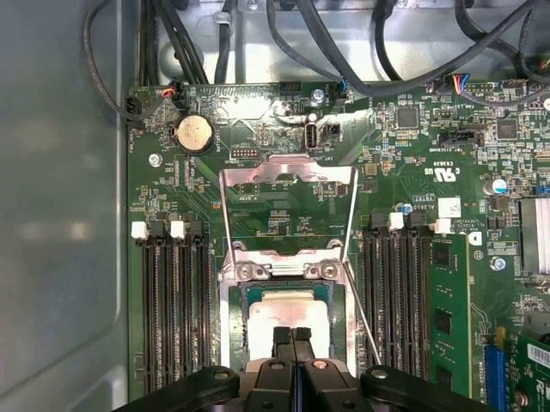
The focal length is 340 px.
The surface at x=455, y=352 is at a depth of 0.166 m.
The surface at x=281, y=114 has a depth from the camera of 0.197 m.
For the surface at x=189, y=42 versus the surface at x=309, y=378, closer to the camera is the surface at x=309, y=378.
